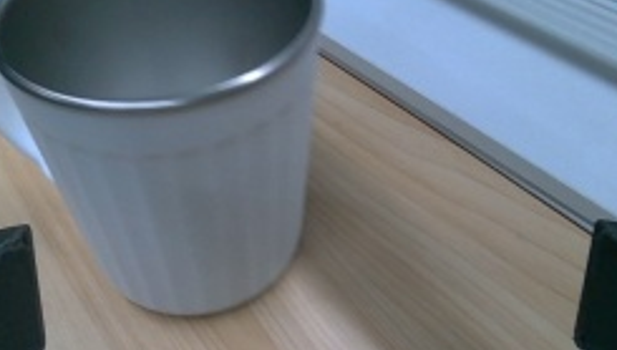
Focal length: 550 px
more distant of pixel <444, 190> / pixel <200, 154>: Pixel <444, 190>.
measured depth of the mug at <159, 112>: 116 millimetres.
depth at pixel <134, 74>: 189 millimetres.
